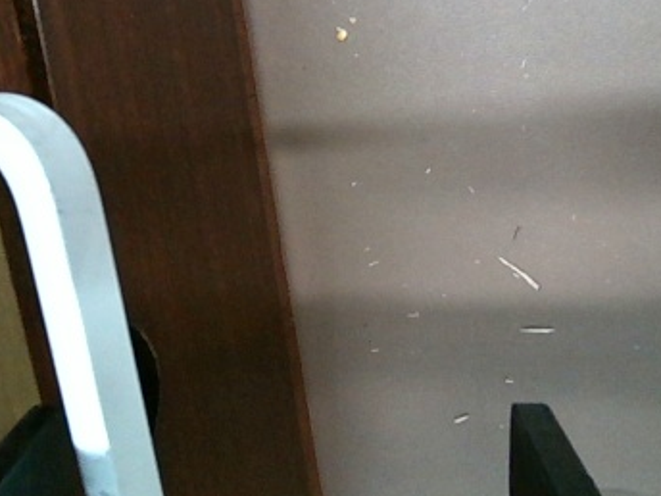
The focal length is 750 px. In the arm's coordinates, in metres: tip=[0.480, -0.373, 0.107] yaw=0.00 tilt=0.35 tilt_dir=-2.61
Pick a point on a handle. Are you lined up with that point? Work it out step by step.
Handle: pixel (31, 145)
Where the gripper would land: (406, 239)
Offset right in the picture ≈ -0.028 m
Offset up in the picture ≈ 0.073 m
Picture right, in the arm's axes = (cos(yaw), sin(yaw)) = (cos(0.00), sin(0.00)) = (1.000, 0.000)
Picture up, in the arm's axes = (-sin(yaw), cos(yaw)) = (0.000, 1.000)
Move = offset right · picture right + offset up · picture up = -0.028 · (1.000, 0.000) + 0.073 · (0.000, 1.000) = (-0.028, 0.073) m
New position = tip + move = (0.480, -0.373) + (-0.028, 0.073) = (0.452, -0.300) m
Length of the move = √((-0.028)² + 0.073²) = 0.078 m
Lined up (within 0.02 m)? 0.078 ≥ 0.02, so no
